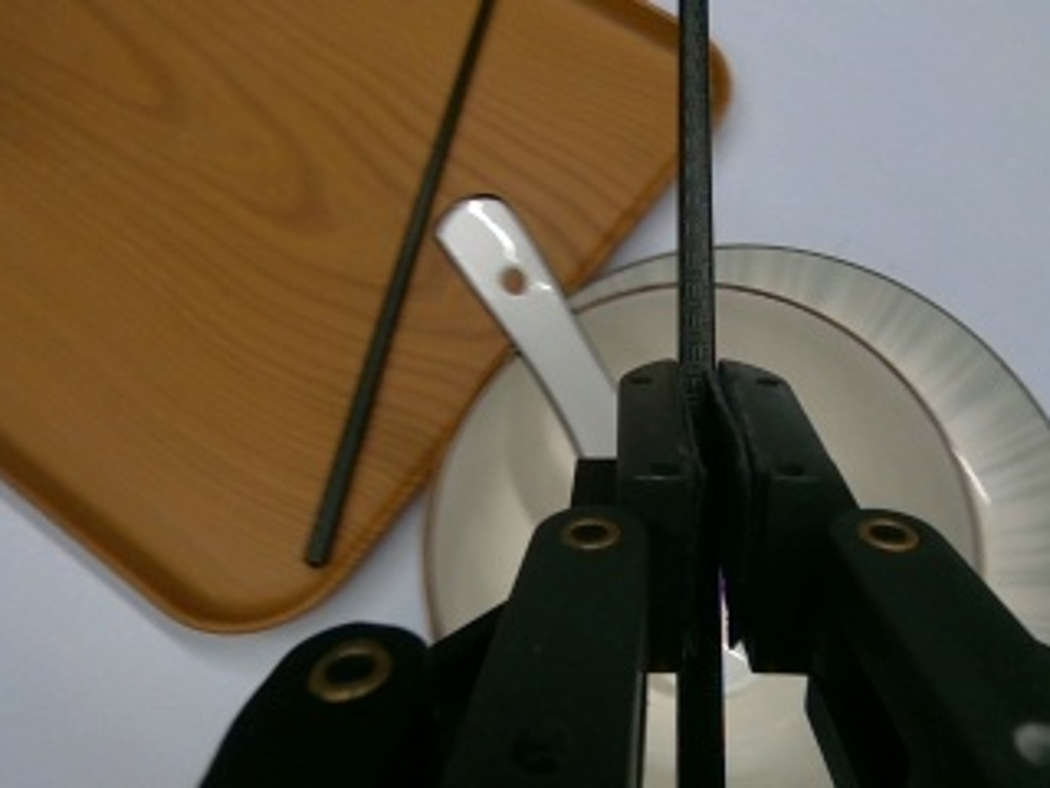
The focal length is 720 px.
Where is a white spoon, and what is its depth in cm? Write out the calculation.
Location: (483, 238)
Opposite edges: (515, 343), (567, 309)
Size in pixels = sqrt((567 - 515)^2 + (343 - 309)^2) = 62 px
Actual size: about 1.4 cm
Distance = focal length * actual size / size in pixels = 720 * 1.4 / 62 = 16.3 cm
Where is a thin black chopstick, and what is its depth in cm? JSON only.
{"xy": [378, 352], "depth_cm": 23.1}
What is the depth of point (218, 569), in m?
0.205
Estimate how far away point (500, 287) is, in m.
0.153
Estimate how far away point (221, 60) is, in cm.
27.2
